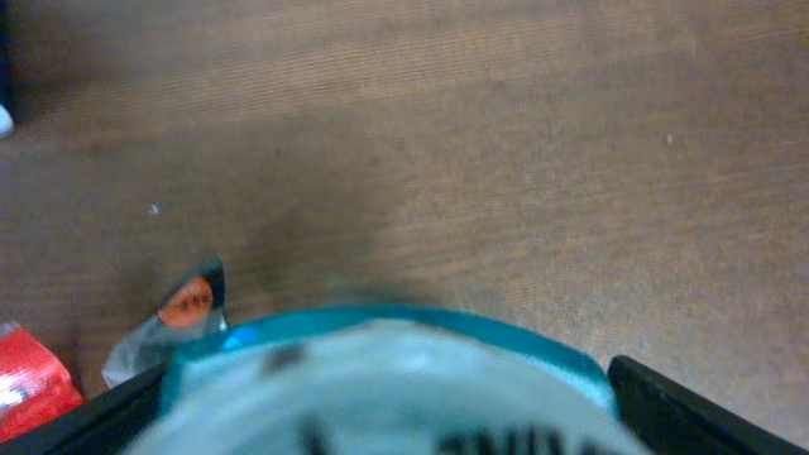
Prompt: Tell me the sideways offset of the red packet located at <41, 396> relative to the end effector. Measure in metres.
Response: left: 0.139 meters

Prompt: What's the range from the camera to the red packet located at <41, 396> in metres?
Response: ~0.157 meters

